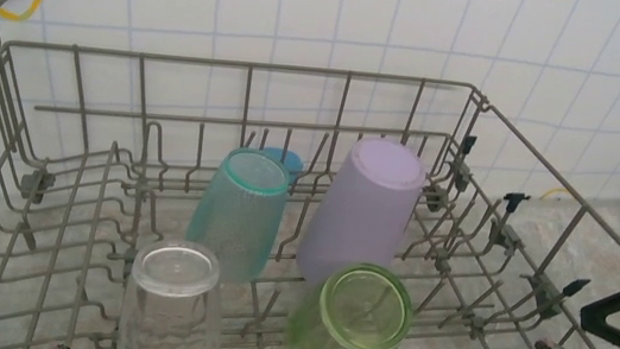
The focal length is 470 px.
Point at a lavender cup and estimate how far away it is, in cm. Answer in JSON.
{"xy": [360, 220], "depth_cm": 35.7}
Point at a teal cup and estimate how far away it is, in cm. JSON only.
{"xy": [236, 214], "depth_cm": 35.8}
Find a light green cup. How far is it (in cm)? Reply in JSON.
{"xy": [348, 327], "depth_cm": 31.5}
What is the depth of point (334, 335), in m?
0.302
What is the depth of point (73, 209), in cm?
50.1
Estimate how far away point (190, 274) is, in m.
0.309
